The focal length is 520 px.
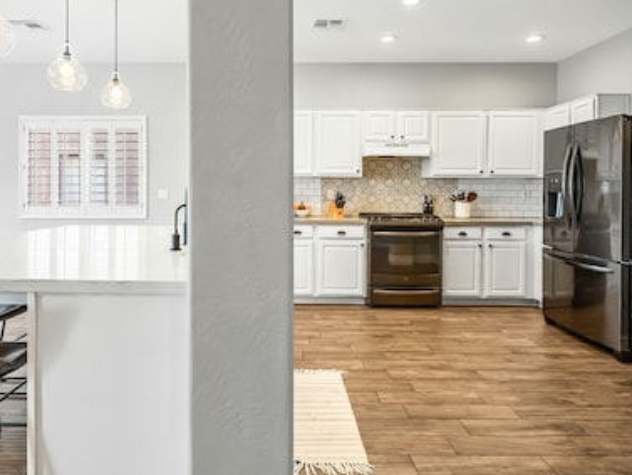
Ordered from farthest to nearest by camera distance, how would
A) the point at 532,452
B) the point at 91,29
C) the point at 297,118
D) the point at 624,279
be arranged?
1. the point at 297,118
2. the point at 91,29
3. the point at 624,279
4. the point at 532,452

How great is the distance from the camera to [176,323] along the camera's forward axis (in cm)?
178

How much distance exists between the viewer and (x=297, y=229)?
5564 millimetres

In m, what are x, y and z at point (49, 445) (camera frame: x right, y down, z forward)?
(-0.92, 0.71, 1.80)

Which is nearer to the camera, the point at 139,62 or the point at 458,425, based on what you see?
the point at 458,425

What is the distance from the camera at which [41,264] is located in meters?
2.03

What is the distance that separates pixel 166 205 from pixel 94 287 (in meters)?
4.47

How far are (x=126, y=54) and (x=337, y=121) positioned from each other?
96.6 inches

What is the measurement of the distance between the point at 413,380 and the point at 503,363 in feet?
2.60

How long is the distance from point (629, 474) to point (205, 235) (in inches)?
83.3

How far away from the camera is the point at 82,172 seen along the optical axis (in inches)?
236

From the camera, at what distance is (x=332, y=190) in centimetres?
606

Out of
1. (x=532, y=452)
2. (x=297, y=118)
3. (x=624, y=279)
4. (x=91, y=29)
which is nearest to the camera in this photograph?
(x=532, y=452)

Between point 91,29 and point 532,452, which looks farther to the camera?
point 91,29

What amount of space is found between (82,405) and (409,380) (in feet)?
7.13

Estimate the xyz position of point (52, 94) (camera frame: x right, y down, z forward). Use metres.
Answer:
(-3.11, -1.68, 5.86)

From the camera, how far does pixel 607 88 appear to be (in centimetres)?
503

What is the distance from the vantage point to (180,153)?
595 centimetres

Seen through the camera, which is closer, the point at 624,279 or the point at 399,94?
the point at 624,279

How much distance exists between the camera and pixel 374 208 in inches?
239

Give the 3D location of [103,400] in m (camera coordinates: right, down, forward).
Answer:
(-0.73, 0.55, 1.79)

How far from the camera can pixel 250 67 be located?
1.44m

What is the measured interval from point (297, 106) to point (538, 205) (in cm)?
293
